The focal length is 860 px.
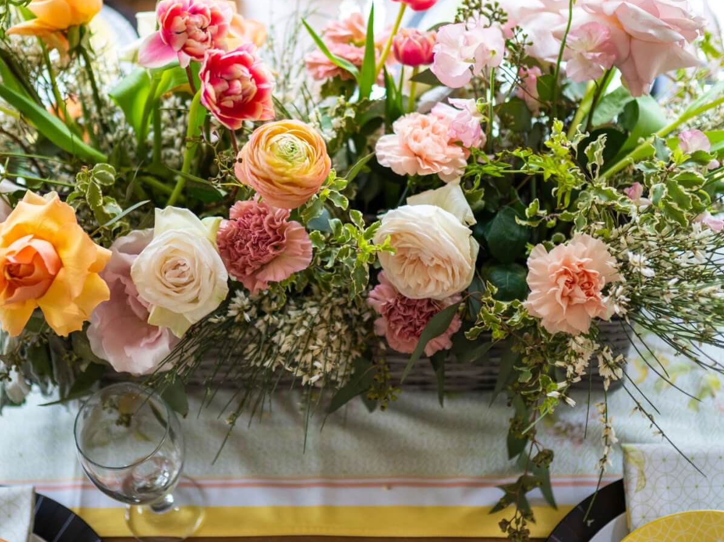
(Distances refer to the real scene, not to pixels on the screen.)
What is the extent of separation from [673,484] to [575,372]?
0.20 meters

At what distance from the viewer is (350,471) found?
93 centimetres

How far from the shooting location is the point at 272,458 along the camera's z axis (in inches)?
37.3

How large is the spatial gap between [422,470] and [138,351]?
354 mm

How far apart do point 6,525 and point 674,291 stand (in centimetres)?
66

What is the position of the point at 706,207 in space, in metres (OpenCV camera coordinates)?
(0.28, -0.05, 0.72)

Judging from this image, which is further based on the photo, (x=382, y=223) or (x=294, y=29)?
(x=294, y=29)

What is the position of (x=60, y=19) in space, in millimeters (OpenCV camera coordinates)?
(-276, -231, 766)

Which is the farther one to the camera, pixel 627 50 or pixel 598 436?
pixel 598 436

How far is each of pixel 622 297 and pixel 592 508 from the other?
26 cm

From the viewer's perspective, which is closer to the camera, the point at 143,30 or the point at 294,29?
the point at 143,30

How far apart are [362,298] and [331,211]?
86 millimetres

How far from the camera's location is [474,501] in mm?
906

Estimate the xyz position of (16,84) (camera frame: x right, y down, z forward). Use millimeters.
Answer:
(-328, -177, 795)

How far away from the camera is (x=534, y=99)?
863 mm

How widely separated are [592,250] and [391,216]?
0.53 ft

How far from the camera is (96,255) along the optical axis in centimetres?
63

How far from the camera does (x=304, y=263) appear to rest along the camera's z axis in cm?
69

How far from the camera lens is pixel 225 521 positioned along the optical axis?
90 cm

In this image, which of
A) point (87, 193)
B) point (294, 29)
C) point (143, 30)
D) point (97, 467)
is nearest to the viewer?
point (87, 193)

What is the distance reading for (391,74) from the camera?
924mm

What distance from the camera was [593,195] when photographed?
0.70 m

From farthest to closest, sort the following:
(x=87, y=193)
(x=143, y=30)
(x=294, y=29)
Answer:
(x=294, y=29) → (x=143, y=30) → (x=87, y=193)
